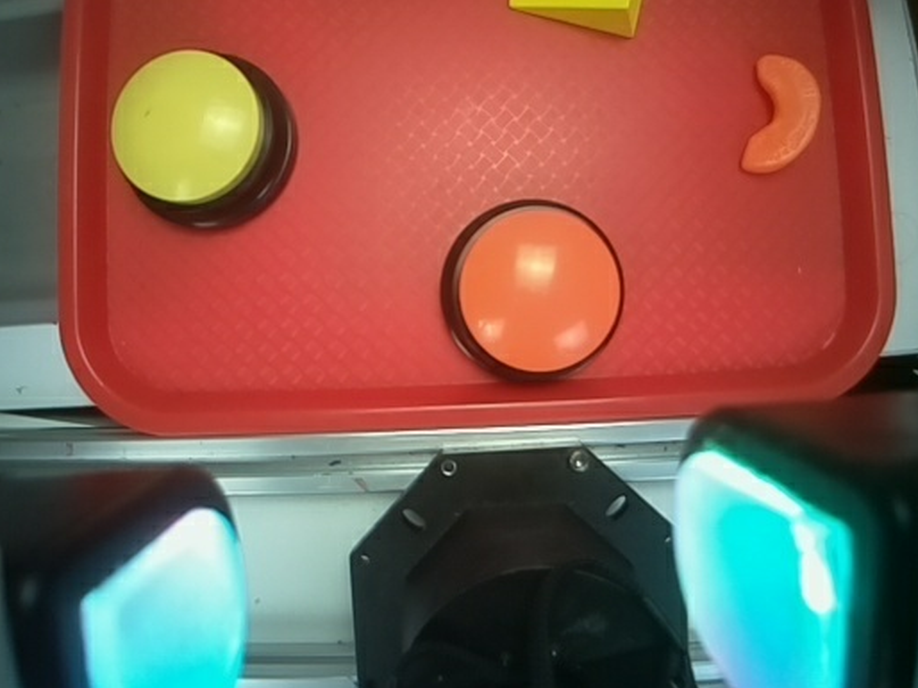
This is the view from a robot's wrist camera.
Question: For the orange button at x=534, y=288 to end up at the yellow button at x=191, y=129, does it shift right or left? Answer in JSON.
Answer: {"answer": "left"}

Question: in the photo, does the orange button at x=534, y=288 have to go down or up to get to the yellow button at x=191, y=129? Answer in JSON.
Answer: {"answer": "up"}

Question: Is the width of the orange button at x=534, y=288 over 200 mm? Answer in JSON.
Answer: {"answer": false}

